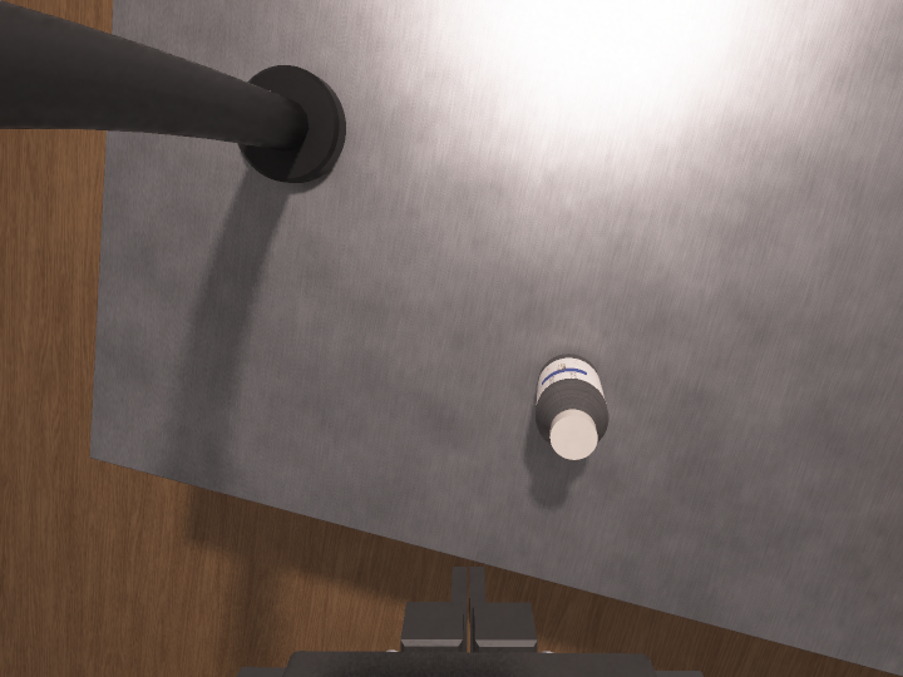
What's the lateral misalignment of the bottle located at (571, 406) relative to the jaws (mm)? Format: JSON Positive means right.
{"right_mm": 69}
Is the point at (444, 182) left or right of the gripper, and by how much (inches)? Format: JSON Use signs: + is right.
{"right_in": -0.8}
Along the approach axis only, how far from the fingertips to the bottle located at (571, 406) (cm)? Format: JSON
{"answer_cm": 22.4}
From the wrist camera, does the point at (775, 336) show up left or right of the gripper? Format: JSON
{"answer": "right"}
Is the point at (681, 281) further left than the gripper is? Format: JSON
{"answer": false}
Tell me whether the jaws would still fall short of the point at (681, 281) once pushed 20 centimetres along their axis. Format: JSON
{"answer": true}
